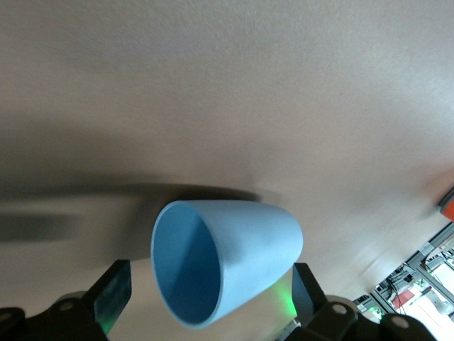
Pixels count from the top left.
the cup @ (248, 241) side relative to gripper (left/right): right
